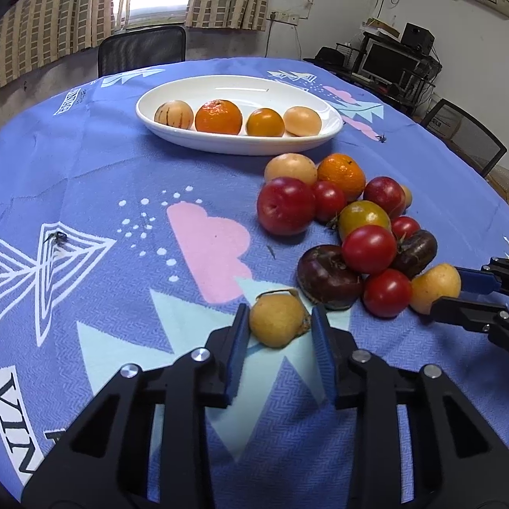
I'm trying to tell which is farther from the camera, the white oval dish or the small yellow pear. the white oval dish
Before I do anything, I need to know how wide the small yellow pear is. 2.9 cm
